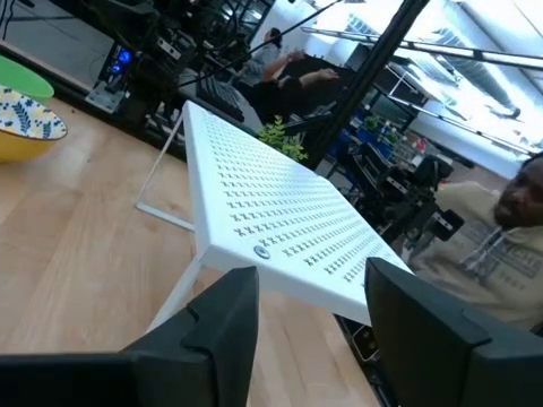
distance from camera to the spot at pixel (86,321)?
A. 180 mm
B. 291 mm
B
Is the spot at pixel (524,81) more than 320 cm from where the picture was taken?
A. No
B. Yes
B
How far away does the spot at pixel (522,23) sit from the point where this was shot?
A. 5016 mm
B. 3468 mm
B
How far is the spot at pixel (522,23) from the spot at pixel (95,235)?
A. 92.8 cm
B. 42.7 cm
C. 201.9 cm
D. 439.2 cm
D
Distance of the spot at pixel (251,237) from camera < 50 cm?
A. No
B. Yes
B
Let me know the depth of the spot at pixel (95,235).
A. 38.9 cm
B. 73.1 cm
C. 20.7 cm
A
